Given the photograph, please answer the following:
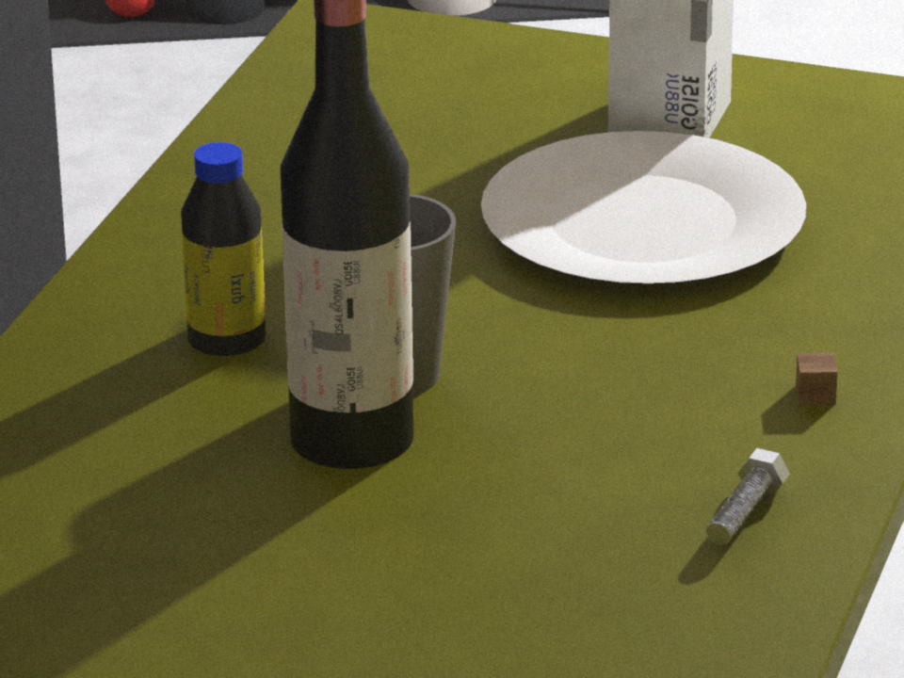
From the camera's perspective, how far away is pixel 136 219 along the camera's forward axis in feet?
8.204

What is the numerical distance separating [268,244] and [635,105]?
0.971ft

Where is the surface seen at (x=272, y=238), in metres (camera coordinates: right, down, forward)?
(-0.121, -0.068, 2.475)

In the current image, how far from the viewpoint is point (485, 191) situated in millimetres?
2499

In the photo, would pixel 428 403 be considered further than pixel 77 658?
Yes

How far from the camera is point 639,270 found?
7.898ft

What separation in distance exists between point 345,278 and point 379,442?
11.7 cm

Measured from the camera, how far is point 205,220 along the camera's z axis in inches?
90.33

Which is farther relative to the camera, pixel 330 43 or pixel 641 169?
pixel 641 169

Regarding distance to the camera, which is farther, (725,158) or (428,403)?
(725,158)

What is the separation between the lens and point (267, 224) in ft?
8.178

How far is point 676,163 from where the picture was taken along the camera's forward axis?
2.546 meters

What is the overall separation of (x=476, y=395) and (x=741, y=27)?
201.2 centimetres

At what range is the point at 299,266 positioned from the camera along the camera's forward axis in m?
2.163

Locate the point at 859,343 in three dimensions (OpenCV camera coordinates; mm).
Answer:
(260, 3, 2345)

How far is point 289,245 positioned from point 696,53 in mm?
490

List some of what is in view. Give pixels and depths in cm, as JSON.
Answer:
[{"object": "bottle", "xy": [347, 261], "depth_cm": 214.8}]

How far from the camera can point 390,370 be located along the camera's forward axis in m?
2.196
